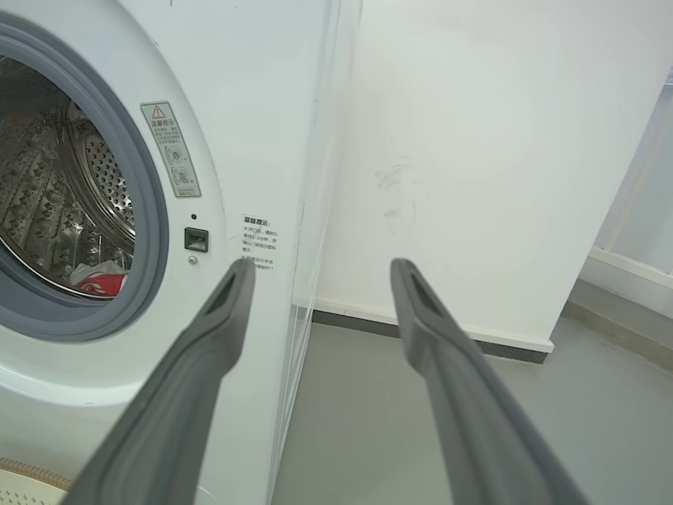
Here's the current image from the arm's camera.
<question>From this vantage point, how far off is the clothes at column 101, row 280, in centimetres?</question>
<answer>54.4</answer>
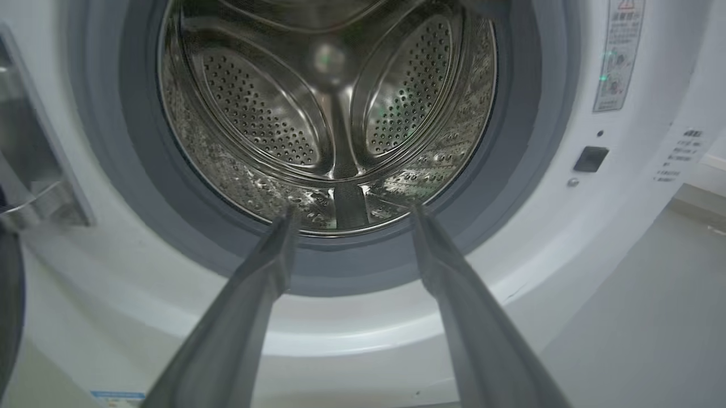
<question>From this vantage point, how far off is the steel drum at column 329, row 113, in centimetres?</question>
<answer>57.8</answer>
